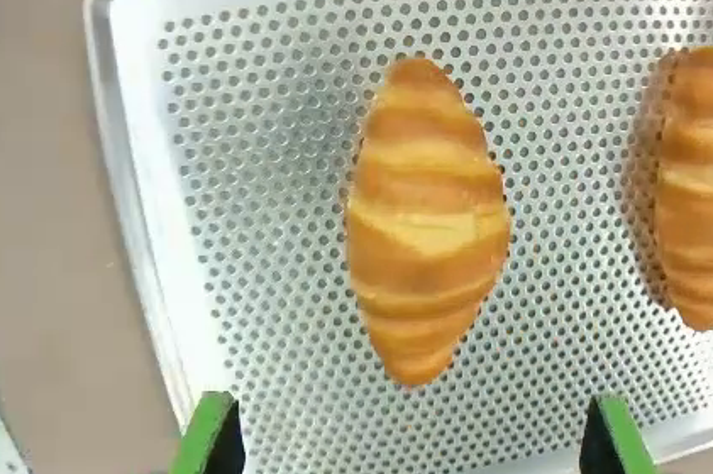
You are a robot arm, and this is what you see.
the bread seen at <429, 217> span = 14.0 centimetres
